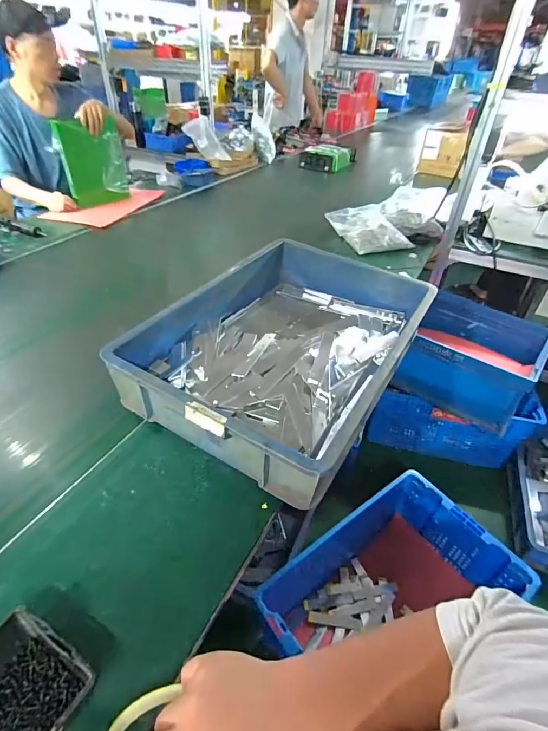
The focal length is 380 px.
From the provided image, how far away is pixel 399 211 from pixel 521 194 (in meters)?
0.42

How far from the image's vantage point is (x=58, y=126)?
1.39 meters

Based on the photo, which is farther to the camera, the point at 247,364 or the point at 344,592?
the point at 344,592

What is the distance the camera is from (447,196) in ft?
4.58

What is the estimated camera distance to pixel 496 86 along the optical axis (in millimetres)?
1149

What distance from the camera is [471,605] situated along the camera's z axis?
35.9cm

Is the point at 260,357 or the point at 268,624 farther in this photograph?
the point at 268,624

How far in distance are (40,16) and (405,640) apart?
211.1cm

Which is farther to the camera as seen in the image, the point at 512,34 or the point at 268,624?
the point at 512,34

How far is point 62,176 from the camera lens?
5.678 feet

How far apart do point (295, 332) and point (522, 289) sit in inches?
76.49

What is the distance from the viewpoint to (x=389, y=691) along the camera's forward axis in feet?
1.10

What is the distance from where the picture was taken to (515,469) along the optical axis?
4.838 feet

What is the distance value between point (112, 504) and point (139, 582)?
123mm

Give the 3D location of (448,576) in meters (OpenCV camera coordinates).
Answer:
(0.511, 0.617, 1.123)

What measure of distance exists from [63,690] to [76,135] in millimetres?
1652

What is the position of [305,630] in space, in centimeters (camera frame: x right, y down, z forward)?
(9.1, 77.3, 111.9)

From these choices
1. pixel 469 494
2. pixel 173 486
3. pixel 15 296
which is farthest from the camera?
pixel 469 494

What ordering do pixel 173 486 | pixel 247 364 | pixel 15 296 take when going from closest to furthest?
pixel 173 486, pixel 247 364, pixel 15 296

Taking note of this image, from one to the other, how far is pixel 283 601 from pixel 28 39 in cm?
216.6

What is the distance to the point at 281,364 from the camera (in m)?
0.73

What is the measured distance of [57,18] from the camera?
1330mm

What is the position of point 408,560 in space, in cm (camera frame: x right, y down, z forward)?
(41.7, 60.6, 119.4)
